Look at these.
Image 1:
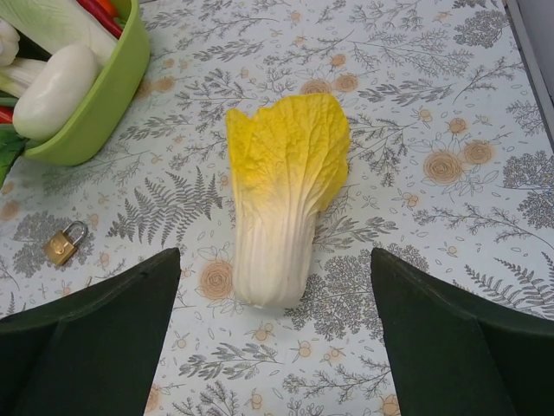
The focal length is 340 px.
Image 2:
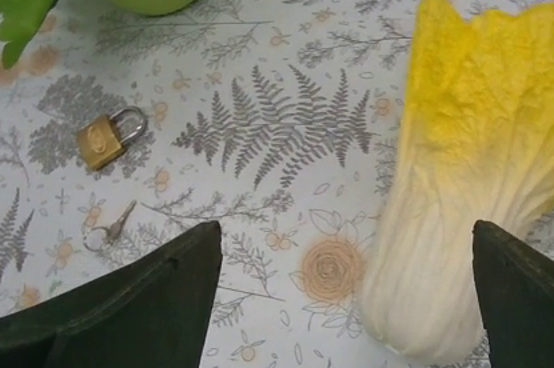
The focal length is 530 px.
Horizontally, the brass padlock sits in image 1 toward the left.
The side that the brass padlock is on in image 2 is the left.
